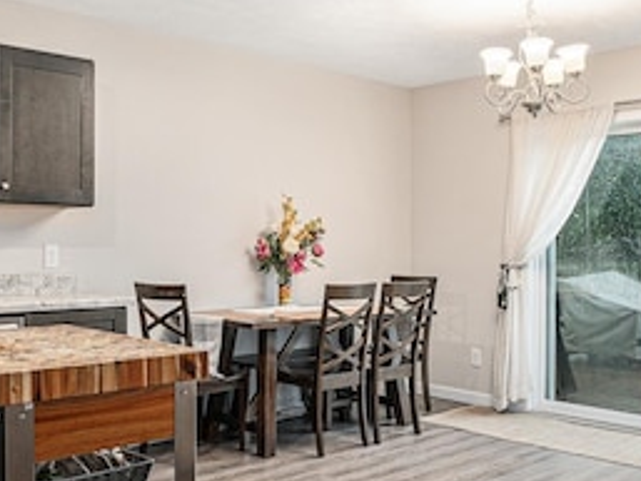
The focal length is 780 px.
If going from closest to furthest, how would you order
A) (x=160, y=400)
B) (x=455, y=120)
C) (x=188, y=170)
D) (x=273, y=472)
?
(x=160, y=400)
(x=273, y=472)
(x=188, y=170)
(x=455, y=120)

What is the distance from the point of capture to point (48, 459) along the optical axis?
1.67 m

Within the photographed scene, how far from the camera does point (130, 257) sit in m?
4.72

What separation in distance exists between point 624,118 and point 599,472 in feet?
7.91

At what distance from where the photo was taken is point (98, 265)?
4.55 metres

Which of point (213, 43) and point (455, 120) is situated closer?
point (213, 43)

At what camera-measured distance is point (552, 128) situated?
5.71 meters

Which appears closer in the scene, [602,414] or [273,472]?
[273,472]

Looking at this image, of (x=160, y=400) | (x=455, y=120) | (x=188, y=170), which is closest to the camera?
(x=160, y=400)

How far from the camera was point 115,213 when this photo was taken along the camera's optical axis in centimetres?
464

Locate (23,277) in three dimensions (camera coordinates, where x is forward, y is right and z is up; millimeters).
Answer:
(4198, -1646, -207)

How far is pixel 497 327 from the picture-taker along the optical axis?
5.90 metres

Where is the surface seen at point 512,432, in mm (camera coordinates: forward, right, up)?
(5200, 1252, -1268)

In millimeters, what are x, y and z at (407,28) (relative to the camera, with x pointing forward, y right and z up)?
(4836, 524, 1302)

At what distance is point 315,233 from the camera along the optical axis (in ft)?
18.3

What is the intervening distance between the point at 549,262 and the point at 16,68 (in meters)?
3.96

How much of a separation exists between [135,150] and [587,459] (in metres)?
3.25

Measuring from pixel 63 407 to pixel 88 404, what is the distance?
64 millimetres

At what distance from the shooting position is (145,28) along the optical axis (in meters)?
4.76

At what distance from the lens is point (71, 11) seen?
4409mm

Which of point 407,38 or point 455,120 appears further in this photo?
point 455,120

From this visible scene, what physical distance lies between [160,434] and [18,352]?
0.41 m

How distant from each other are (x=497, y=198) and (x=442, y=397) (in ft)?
5.42
